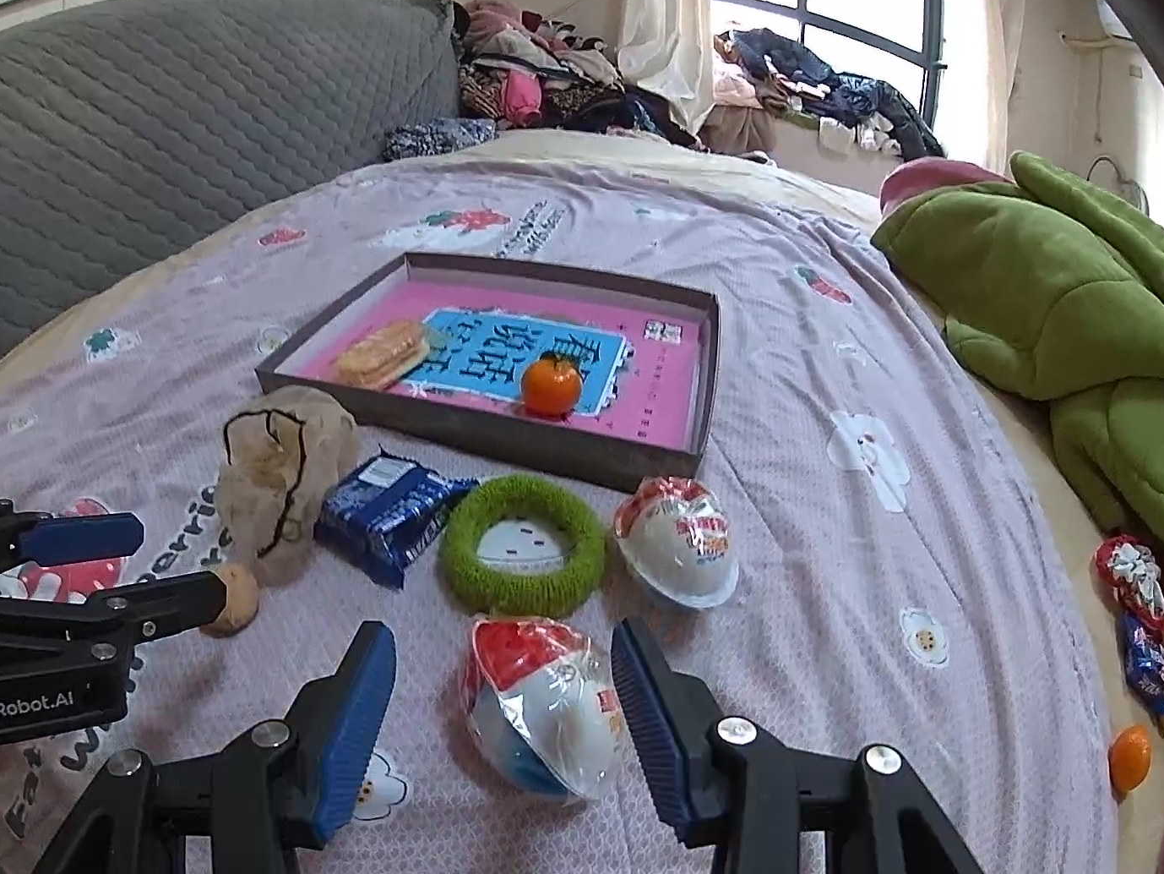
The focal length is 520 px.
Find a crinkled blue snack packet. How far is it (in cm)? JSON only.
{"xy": [392, 504], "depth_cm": 23.4}
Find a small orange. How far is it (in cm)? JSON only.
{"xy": [552, 381], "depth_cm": 31.0}
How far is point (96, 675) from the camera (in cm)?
8.9
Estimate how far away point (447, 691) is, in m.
0.19
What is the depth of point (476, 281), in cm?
46.3
